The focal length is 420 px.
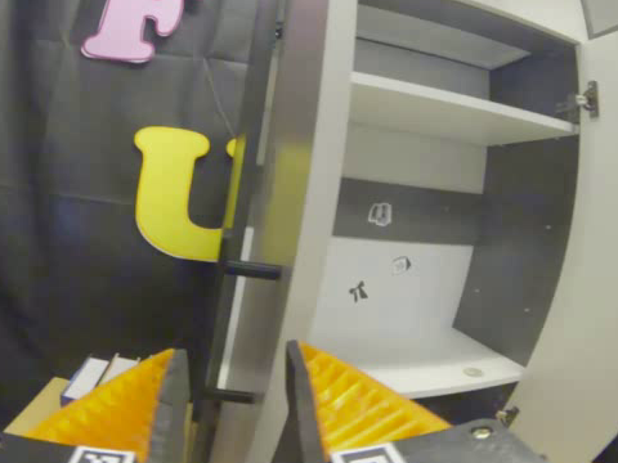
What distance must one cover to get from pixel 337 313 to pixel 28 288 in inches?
27.51

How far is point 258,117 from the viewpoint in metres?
0.46

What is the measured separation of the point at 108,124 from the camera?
2.745 feet

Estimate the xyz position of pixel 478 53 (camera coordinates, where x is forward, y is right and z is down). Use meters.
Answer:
(0.730, 0.370, -0.389)

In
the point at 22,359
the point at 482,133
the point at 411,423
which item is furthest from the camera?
the point at 22,359

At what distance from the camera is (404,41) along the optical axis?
721mm

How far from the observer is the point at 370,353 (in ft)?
2.47

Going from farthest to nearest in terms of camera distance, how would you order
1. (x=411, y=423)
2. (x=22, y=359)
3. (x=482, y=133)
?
(x=22, y=359) > (x=482, y=133) > (x=411, y=423)

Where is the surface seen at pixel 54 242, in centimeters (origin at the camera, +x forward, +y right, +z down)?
(81.8, -57.2, 5.4)

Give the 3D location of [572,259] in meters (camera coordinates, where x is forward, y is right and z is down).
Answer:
(0.599, 0.448, 0.079)

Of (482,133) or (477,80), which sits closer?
(482,133)

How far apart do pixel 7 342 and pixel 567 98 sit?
134.0 cm

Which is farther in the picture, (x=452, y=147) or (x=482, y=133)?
(x=452, y=147)

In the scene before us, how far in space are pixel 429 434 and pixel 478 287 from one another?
0.85 m

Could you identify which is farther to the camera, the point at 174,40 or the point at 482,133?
the point at 174,40

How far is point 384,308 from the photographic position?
0.84 m

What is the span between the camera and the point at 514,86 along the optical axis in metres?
0.75

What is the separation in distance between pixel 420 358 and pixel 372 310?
0.15m

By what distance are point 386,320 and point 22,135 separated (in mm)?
945

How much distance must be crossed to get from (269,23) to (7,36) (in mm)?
795

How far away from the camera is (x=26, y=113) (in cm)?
76.6

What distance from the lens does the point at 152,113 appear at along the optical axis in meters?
0.87

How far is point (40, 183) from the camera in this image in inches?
31.35
